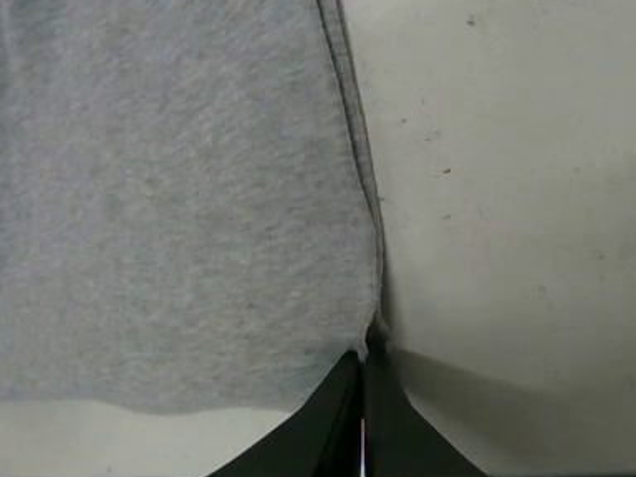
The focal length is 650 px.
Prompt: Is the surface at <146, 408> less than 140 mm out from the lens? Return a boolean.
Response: false

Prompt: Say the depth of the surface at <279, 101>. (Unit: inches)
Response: 6.4 in

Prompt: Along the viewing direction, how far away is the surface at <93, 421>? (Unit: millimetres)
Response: 276 mm

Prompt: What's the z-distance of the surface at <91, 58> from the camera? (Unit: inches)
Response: 9.0 in

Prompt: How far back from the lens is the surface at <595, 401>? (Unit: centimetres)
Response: 11.1 cm

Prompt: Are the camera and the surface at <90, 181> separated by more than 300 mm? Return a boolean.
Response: false

